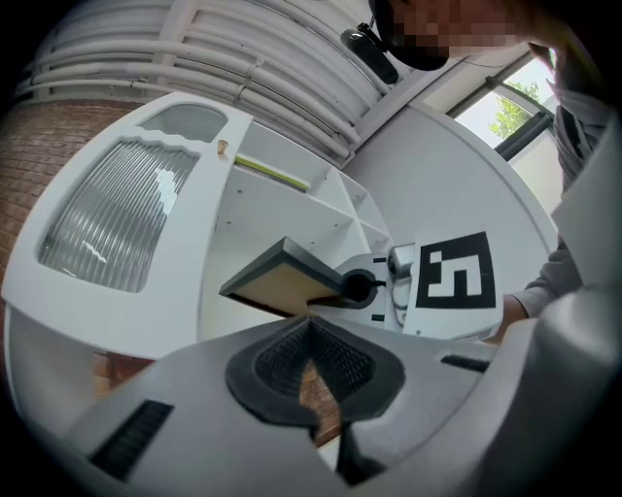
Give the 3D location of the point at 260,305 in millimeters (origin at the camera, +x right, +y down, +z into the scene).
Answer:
(-77, 90, 212)

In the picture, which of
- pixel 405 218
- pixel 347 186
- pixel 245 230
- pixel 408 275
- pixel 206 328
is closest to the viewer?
pixel 408 275

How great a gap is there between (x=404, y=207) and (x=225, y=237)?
3.607ft

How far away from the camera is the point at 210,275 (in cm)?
34.8

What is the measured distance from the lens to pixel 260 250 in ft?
1.568

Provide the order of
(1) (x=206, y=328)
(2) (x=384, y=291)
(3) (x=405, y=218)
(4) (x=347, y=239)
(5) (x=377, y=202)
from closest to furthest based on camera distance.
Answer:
(2) (x=384, y=291) → (1) (x=206, y=328) → (4) (x=347, y=239) → (3) (x=405, y=218) → (5) (x=377, y=202)

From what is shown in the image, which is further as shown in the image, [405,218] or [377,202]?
[377,202]

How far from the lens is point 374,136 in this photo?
121.9cm

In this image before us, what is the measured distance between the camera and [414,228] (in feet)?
2.809

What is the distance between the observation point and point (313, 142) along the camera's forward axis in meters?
1.070

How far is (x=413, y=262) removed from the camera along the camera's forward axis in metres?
0.103

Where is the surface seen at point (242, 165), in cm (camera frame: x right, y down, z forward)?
(-14.2, -17.1, 26.6)

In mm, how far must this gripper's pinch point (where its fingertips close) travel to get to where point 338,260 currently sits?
400

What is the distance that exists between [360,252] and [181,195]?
0.440 meters

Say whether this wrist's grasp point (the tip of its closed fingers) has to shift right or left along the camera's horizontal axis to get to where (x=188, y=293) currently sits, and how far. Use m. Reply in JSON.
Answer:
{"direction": "left", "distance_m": 0.131}

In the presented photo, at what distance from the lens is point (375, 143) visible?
1.198 meters

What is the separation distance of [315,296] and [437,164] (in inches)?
48.37

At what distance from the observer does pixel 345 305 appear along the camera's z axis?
0.151m

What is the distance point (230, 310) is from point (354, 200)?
801mm

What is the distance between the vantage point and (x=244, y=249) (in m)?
0.444

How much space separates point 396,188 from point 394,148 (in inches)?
16.61

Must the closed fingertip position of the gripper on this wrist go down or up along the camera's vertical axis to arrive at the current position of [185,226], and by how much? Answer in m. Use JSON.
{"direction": "up", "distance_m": 0.078}

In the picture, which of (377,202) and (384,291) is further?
(377,202)

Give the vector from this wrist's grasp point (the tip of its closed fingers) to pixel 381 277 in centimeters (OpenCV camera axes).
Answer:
(6.4, -2.3, 2.9)

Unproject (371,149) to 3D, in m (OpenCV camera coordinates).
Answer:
(0.603, -0.975, 1.229)

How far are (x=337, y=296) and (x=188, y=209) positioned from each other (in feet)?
0.696
